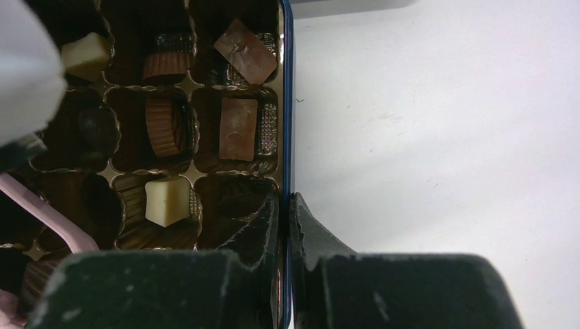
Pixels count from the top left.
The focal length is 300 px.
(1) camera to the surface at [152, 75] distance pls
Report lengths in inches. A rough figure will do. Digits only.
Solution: 7
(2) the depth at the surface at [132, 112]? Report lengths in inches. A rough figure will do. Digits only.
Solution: 7
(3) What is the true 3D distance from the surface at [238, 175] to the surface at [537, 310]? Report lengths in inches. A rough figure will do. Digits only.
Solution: 15
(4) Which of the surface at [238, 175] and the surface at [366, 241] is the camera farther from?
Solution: surface at [366, 241]
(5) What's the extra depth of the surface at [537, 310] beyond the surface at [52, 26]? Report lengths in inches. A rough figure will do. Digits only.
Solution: 7
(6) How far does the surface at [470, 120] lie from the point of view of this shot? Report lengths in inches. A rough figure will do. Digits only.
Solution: 11
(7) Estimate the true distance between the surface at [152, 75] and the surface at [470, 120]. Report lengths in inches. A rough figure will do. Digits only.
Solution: 11
